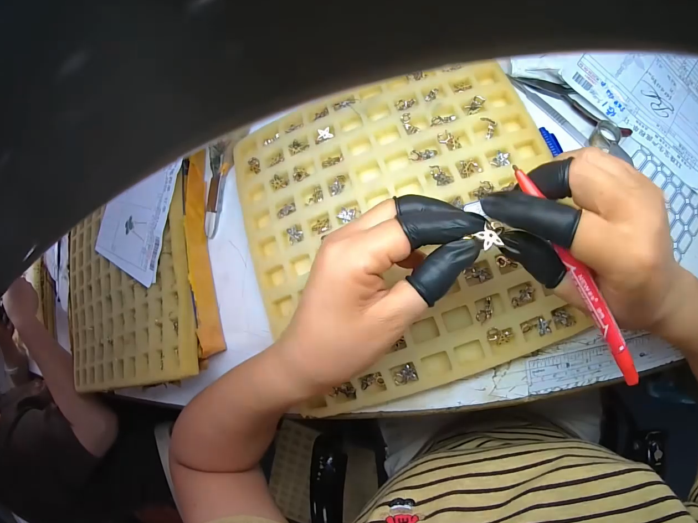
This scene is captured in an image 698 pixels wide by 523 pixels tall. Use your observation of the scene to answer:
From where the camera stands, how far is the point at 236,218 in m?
0.32

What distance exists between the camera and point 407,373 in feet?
0.79

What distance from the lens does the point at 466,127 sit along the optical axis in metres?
0.24

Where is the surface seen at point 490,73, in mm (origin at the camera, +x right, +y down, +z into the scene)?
(116, -170, 249)

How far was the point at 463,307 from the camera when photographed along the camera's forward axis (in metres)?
0.23

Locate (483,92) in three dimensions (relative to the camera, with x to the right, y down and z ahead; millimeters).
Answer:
(108, -148, 250)

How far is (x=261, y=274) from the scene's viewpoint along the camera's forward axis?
278 mm

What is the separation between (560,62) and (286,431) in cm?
75.6

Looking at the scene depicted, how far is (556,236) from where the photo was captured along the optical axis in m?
0.12

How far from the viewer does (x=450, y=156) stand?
9.76 inches

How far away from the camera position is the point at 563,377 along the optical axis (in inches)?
8.24

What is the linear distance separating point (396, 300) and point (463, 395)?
5.06 inches

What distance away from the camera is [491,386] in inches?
8.93

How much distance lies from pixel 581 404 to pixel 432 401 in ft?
1.15

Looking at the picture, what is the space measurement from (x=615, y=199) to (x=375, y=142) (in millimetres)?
198

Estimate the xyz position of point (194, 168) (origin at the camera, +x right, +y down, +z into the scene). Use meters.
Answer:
(-0.162, -0.092, 0.313)

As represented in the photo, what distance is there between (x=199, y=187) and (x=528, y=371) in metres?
0.34

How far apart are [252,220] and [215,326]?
0.10 m
